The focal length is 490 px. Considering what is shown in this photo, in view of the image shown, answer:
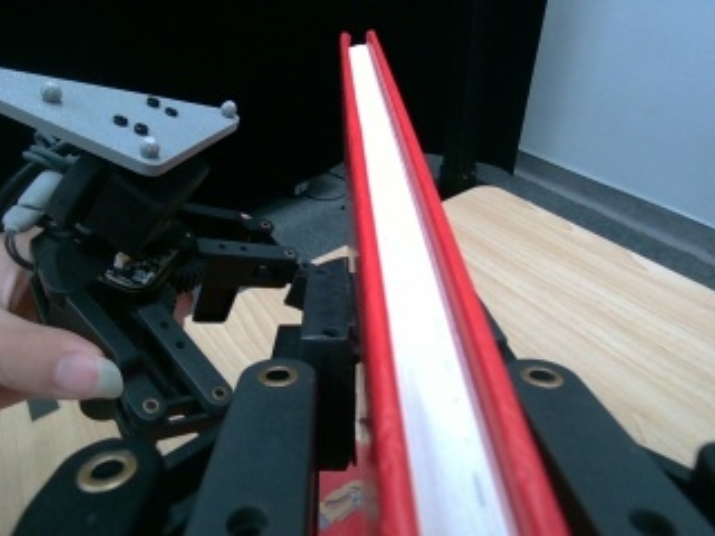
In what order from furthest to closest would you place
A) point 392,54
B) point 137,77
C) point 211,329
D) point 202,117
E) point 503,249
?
point 392,54 → point 137,77 → point 503,249 → point 211,329 → point 202,117

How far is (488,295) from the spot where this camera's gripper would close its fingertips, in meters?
0.358

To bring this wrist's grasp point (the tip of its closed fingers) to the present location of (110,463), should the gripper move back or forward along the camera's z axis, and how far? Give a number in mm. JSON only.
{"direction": "back", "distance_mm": 55}

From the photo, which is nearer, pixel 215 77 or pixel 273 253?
pixel 273 253

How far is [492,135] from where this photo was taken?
1.552 metres

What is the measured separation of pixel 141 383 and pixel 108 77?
1199 millimetres

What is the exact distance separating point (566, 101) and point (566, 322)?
141.2 centimetres

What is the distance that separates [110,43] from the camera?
1.086 m

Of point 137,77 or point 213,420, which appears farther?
point 137,77

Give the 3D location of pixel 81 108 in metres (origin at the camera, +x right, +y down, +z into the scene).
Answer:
(-0.091, -0.053, 0.156)

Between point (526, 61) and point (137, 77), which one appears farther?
point (526, 61)

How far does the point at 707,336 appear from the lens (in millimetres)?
399

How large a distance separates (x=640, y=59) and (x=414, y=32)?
0.642 metres

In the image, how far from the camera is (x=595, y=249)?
1.635ft

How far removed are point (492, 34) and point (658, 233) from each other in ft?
2.547

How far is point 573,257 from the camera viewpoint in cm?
48.8

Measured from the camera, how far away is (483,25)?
136.1 cm

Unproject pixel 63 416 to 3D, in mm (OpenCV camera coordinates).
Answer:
(-229, 116, 368)

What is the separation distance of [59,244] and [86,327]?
33 millimetres

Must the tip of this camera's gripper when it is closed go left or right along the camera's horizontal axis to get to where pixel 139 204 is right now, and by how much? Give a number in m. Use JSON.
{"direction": "left", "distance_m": 0.081}

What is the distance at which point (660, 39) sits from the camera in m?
1.299

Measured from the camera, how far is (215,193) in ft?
4.909

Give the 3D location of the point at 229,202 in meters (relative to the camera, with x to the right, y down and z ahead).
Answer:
(-0.415, -0.213, 1.551)

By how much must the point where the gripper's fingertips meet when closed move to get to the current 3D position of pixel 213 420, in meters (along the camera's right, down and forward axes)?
(-0.054, 0.045, 0.050)

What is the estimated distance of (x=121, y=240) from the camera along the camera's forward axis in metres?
0.174

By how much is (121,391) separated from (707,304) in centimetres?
46.7

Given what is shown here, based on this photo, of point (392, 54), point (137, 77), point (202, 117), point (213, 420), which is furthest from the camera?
point (392, 54)
